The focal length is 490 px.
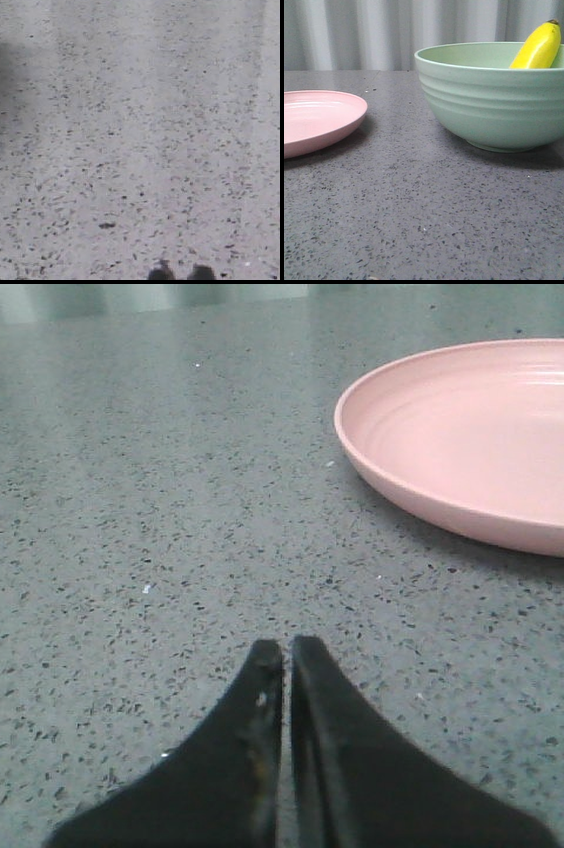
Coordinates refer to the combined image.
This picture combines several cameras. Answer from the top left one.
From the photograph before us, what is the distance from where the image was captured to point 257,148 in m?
0.233

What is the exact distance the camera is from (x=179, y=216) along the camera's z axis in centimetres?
19.5

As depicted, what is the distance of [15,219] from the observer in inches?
7.76

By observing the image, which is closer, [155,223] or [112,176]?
[155,223]

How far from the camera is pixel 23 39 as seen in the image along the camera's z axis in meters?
0.348

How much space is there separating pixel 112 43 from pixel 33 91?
0.255 ft

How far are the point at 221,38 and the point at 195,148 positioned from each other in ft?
0.450

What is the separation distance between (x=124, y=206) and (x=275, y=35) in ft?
0.672

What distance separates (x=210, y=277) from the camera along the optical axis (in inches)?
4.09

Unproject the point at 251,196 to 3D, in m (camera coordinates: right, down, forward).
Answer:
(0.047, 0.024, 0.204)

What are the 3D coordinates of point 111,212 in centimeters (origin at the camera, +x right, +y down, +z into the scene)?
(-1.1, 2.9, 19.8)

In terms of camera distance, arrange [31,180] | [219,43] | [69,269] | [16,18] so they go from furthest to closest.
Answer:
[16,18]
[219,43]
[31,180]
[69,269]

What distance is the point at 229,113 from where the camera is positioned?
0.856 ft

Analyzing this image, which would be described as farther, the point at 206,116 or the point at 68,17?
the point at 68,17

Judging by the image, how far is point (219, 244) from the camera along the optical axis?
7.15 inches

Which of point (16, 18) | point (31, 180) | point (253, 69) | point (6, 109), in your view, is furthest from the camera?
point (16, 18)

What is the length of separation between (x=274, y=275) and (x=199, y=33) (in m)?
0.222

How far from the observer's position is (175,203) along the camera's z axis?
0.202 m

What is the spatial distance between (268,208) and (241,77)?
0.388ft

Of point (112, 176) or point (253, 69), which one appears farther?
point (253, 69)

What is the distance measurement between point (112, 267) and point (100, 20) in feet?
0.799

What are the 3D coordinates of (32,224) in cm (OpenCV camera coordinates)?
(-4.2, 3.3, 19.5)

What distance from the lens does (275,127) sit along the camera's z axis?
0.815ft
